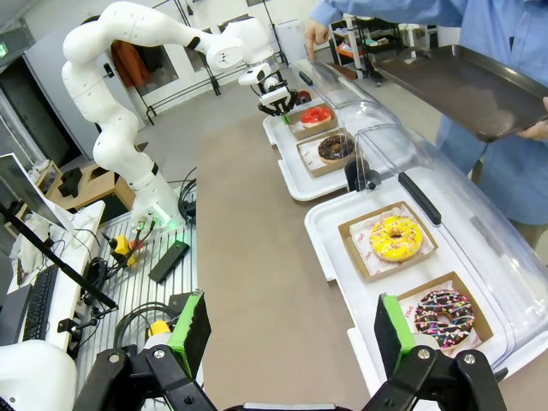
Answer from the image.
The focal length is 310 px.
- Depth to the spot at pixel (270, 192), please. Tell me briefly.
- Roughly 0.764 metres.
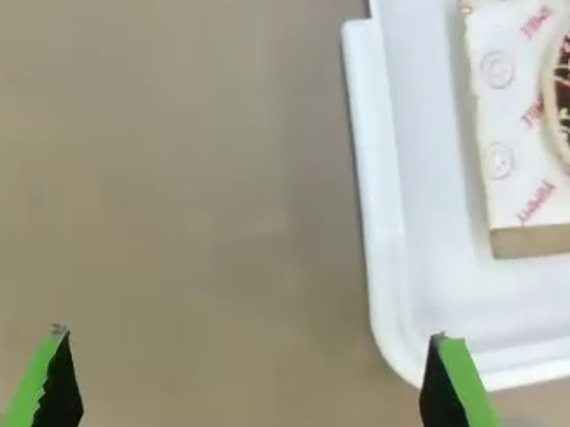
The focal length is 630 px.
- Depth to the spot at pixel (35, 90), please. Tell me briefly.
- Roughly 0.315 metres.
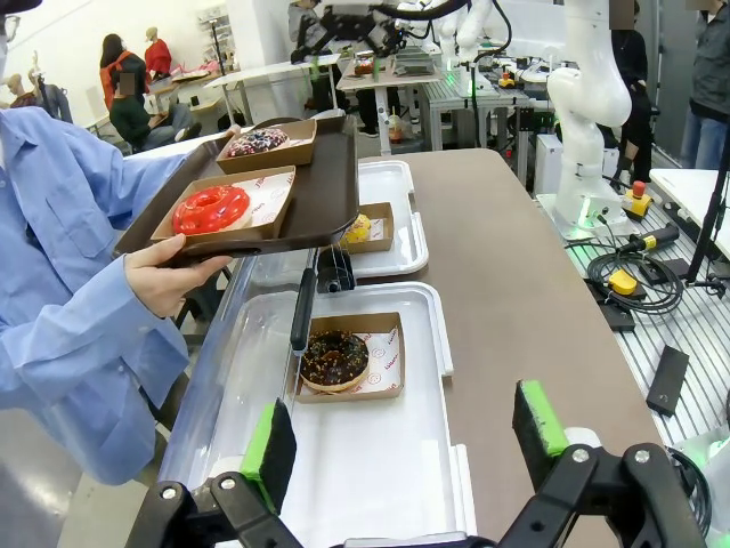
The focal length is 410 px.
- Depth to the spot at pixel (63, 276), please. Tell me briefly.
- Roughly 0.422 metres.
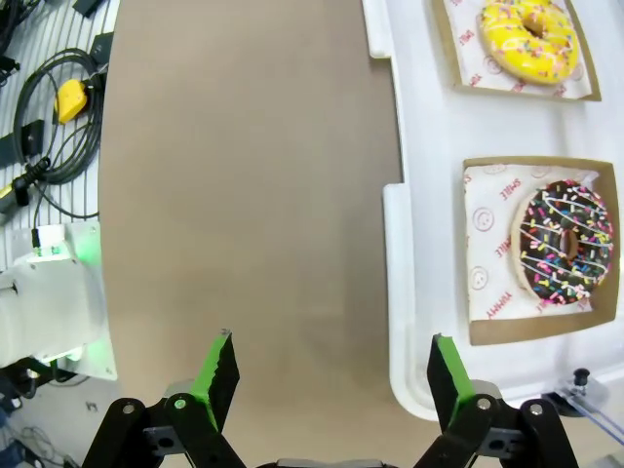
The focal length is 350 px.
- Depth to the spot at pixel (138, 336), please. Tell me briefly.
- Roughly 0.296 metres.
